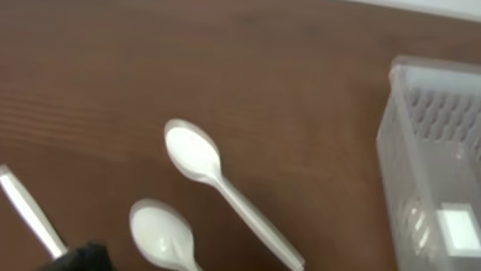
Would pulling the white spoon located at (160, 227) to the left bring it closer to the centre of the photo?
No.
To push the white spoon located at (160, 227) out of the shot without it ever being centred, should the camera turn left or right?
Right.
